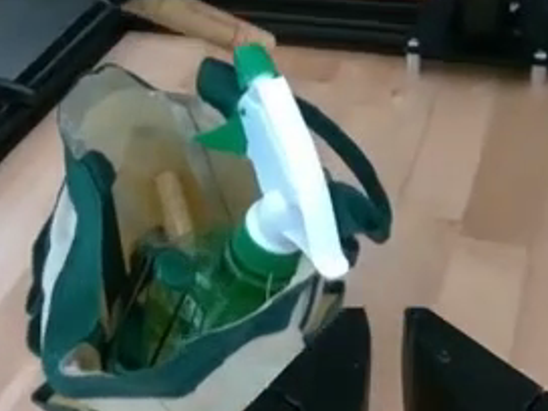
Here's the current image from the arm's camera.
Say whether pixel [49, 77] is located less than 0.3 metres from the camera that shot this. no
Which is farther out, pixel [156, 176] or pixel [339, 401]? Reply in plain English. Given pixel [156, 176] and pixel [339, 401], the farther one from the lens is pixel [156, 176].
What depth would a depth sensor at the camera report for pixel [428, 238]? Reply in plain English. Along the camera's viewing axis, pixel [428, 238] is 0.428 metres out.
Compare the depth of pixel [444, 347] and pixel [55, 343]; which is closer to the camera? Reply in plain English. For pixel [444, 347] versus pixel [55, 343], closer to the camera is pixel [444, 347].
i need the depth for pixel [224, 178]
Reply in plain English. The camera sees pixel [224, 178] at a depth of 0.378 metres.
